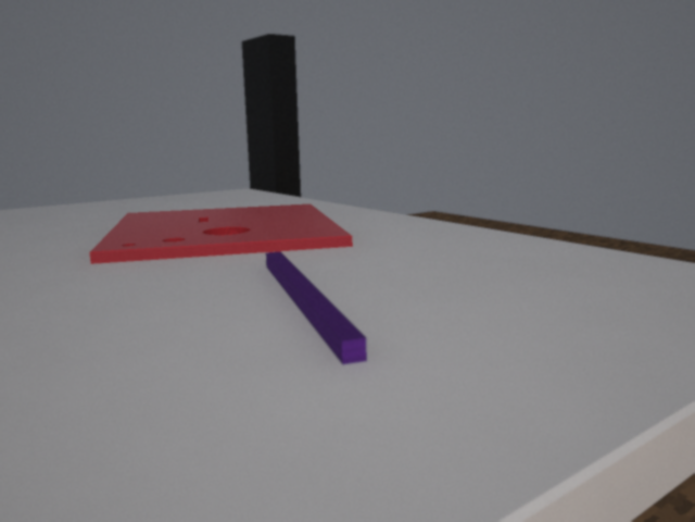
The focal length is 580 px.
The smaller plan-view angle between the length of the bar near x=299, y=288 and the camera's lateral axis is 72°.
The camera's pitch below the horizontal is 13°.
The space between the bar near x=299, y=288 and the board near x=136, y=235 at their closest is 4.9 cm.
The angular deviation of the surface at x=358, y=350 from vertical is 0°.
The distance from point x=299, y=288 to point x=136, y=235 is 23.2 cm.
